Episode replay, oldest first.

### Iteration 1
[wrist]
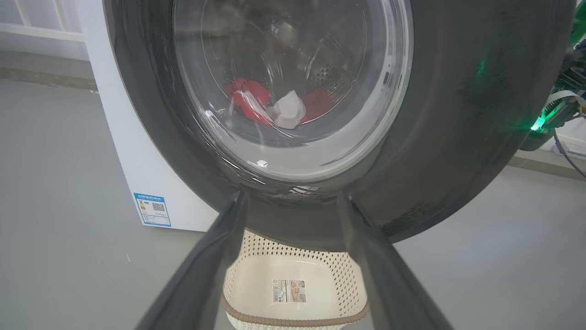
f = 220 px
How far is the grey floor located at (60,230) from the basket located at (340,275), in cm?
69.5cm.
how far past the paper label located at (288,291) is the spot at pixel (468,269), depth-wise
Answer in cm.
14.6cm.

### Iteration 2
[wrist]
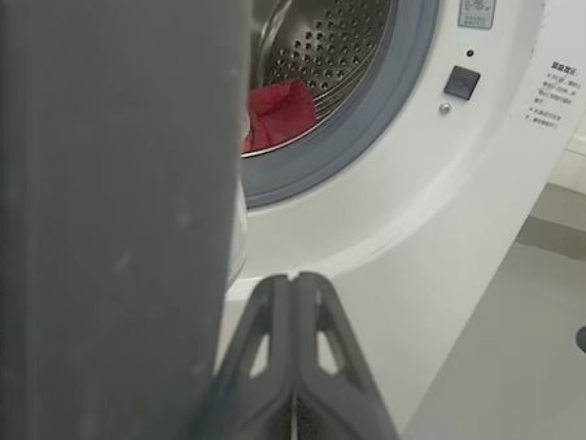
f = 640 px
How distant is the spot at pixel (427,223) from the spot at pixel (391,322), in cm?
9.9cm.
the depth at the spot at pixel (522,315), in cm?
112.4cm.
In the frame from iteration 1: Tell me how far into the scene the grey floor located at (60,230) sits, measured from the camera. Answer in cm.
52.2cm.
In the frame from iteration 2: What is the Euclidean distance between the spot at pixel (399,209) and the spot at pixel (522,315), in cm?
73.2cm.
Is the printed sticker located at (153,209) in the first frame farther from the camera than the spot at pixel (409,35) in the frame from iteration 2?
Yes.
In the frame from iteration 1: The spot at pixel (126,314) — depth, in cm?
42.1cm.
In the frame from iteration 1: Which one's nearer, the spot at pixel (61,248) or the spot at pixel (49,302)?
The spot at pixel (49,302).
